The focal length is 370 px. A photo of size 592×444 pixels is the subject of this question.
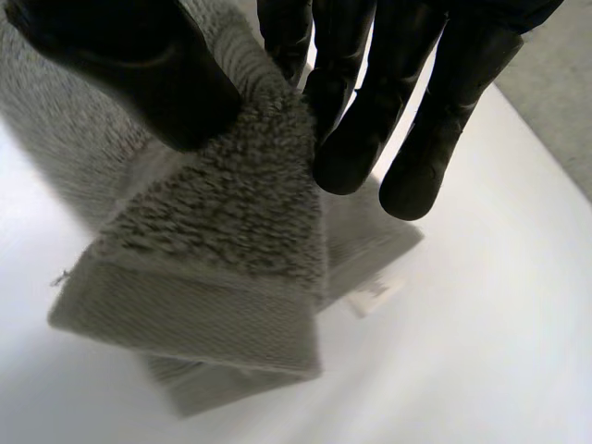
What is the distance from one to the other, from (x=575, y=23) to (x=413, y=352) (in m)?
0.513

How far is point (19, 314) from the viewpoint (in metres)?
0.174

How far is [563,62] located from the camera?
19.87 inches

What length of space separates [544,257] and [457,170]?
134 mm

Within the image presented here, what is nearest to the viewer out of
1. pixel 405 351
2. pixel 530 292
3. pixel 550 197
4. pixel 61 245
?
pixel 61 245

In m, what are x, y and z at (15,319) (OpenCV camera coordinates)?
(-0.133, 0.048, 0.173)

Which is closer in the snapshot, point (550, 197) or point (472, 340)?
point (472, 340)

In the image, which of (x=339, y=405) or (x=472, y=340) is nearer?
(x=339, y=405)

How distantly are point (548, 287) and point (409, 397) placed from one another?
0.771 feet

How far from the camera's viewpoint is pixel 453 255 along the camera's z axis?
323mm

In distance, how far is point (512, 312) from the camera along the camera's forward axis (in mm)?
324

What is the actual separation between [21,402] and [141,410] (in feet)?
0.167

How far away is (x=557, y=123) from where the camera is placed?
0.535m

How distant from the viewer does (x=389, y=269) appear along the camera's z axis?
11.09 inches

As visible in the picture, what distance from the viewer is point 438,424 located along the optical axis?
9.42 inches

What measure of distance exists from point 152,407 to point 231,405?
3.9 cm

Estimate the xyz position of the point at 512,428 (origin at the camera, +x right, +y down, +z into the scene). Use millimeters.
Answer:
(162, 154, 265)

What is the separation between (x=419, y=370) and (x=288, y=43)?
22.4cm

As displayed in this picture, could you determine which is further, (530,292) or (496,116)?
(496,116)

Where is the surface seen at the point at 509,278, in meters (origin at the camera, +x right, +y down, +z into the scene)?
(0.206, 0.057, 0.345)

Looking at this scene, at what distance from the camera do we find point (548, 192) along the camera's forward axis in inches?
19.08

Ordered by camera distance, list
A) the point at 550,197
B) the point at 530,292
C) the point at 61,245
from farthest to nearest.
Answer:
the point at 550,197 → the point at 530,292 → the point at 61,245

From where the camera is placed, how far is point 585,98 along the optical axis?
50.1 centimetres
